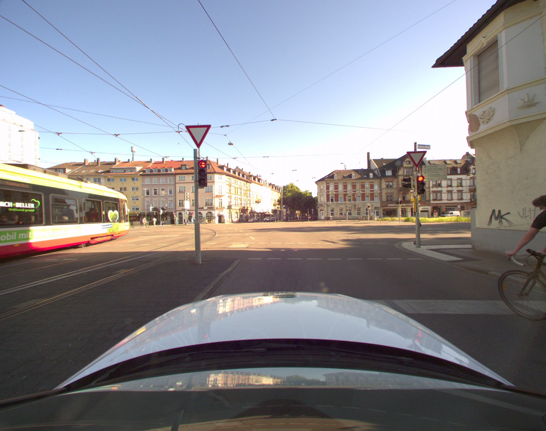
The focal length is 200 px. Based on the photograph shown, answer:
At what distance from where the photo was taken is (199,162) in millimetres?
6244

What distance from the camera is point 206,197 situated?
58070 mm

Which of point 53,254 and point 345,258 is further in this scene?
point 53,254

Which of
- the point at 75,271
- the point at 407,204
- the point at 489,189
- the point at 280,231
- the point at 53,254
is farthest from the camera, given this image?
the point at 407,204

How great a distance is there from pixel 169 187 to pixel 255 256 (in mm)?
59631

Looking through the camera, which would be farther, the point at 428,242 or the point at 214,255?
the point at 428,242

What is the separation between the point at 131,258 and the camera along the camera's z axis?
7277mm

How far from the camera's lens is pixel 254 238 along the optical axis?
12734mm

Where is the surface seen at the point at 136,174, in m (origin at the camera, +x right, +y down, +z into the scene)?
(-39.57, -11.18, 57.72)

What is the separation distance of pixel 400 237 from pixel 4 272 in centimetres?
1689

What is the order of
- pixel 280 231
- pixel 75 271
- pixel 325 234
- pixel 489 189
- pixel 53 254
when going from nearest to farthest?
pixel 75 271, pixel 489 189, pixel 53 254, pixel 325 234, pixel 280 231

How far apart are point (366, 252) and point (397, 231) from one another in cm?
1040

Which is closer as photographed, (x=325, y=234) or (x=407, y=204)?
(x=325, y=234)

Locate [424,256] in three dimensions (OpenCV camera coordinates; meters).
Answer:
(5.35, 1.50, 7.39)

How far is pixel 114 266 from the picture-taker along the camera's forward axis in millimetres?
6078

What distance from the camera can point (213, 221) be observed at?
57988 mm

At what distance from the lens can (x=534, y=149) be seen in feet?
19.0

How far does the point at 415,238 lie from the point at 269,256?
9825 millimetres

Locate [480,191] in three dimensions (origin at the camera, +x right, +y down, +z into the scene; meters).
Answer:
(7.38, -0.81, 7.41)

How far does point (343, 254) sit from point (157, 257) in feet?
22.6

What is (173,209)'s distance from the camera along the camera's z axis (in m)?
58.3

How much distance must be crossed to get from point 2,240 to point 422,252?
567 inches

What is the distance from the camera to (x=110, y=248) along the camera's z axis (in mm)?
9917
